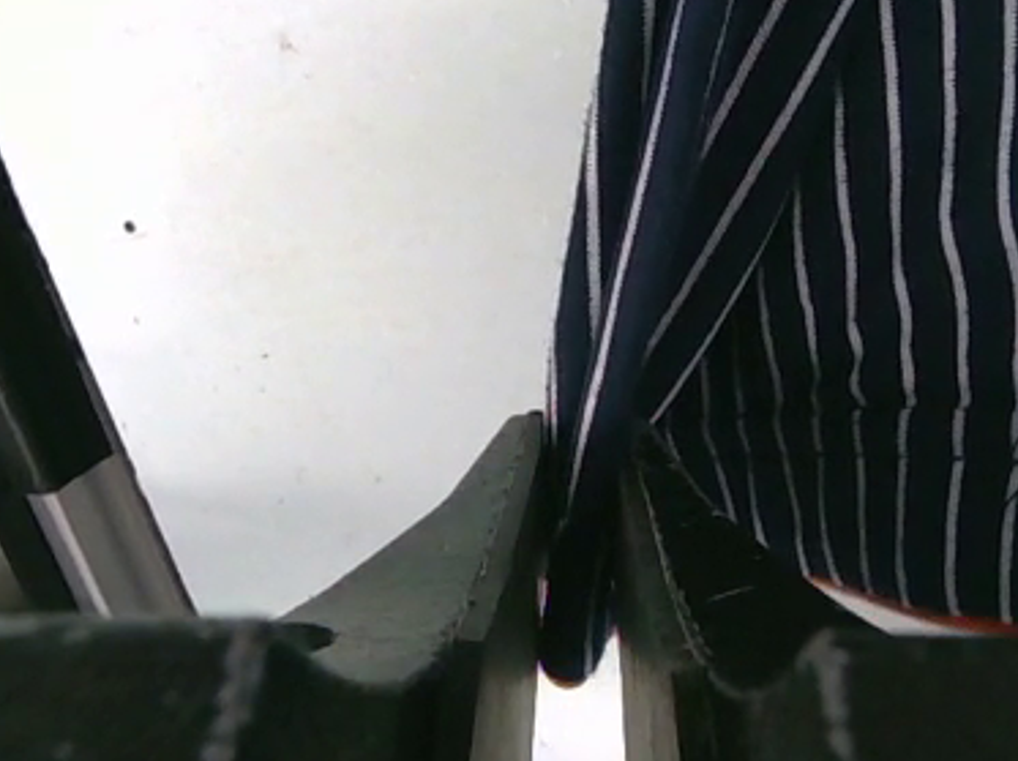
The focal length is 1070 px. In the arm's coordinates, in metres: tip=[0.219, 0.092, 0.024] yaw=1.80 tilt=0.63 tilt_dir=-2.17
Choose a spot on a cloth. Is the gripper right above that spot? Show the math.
Cloth: at (1005, 255)
Going straight down, the gripper lands at: (627, 386)
Offset right in the picture ~ 0.050 m
Offset up in the picture ~ 0.028 m
Picture right, in the arm's axes = (cos(yaw), sin(yaw)) = (cos(1.80), sin(1.80)) = (-0.227, 0.974)
Picture up, in the arm's axes = (-sin(yaw), cos(yaw)) = (-0.974, -0.227)
Move = offset right * picture right + offset up * picture up = 0.050 * (-0.227, 0.974) + 0.028 * (-0.974, -0.227) = (-0.039, 0.042) m
Goal = tip + move = (0.219, 0.092) + (-0.039, 0.042) = (0.180, 0.134) m
Length of the move = sqrt((-0.039)**2 + 0.042**2) = 0.057 m
Lined up (within 0.02 m)? 0.057 >= 0.02, so no
